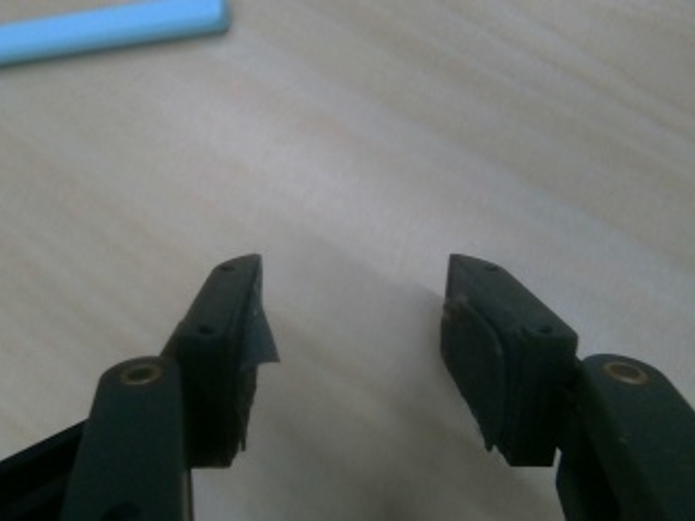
Of point (205, 224) and point (622, 469), the more distant from the viewpoint is point (205, 224).
Measured from the camera, the farther of point (311, 100) and point (224, 354) is point (311, 100).
Point (622, 469) and point (504, 276) sit about 4 cm from each other.
The distance separating point (324, 465) and point (205, 224) is roughly 8 cm.
Relative to the camera, point (363, 415) sits at a depth of 12 cm.
